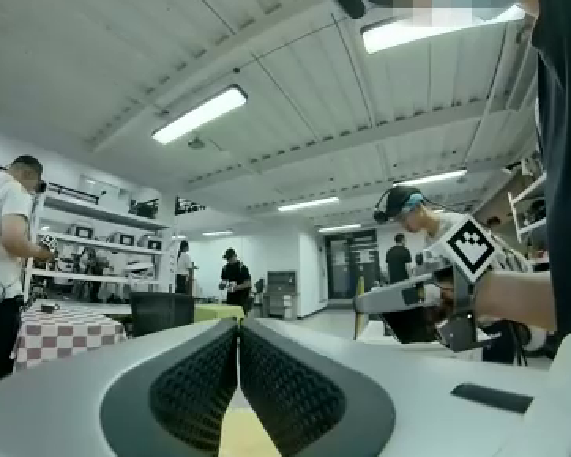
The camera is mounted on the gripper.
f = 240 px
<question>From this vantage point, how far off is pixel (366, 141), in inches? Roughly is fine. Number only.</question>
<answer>121</answer>
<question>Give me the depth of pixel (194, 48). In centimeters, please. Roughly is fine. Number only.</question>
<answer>162</answer>
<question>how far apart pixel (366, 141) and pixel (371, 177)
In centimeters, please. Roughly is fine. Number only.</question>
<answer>174</answer>
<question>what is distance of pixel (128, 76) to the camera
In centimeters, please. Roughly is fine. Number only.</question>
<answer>174</answer>
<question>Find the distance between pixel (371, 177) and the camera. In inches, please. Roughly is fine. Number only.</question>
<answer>185</answer>
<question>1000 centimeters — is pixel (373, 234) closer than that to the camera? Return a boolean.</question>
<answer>true</answer>
